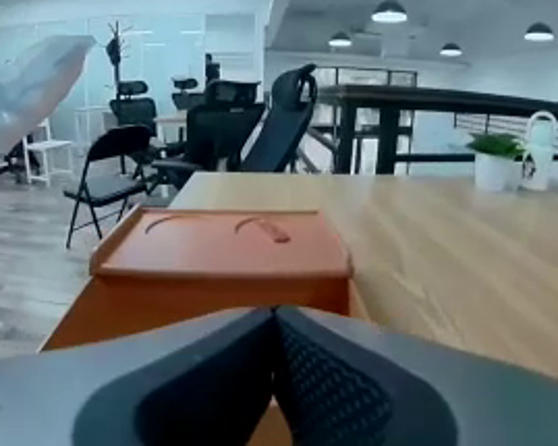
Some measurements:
Is the distance from the camera to pixel x=279, y=59 smaller than the distance from the camera to pixel x=231, y=297?
[A] Yes [B] No
[B] No
Which one is farther, camera-wise: pixel x=401, y=216 or pixel x=86, y=308?
[A] pixel x=401, y=216 [B] pixel x=86, y=308
[A] pixel x=401, y=216
Which is closer: pixel x=517, y=312, pixel x=28, y=316?
[A] pixel x=517, y=312 [B] pixel x=28, y=316
[A] pixel x=517, y=312
Pixel x=28, y=316 to pixel x=554, y=283, how far?
[A] 1.87 m [B] 1.33 m [C] 0.67 m [D] 0.95 m
[A] 1.87 m
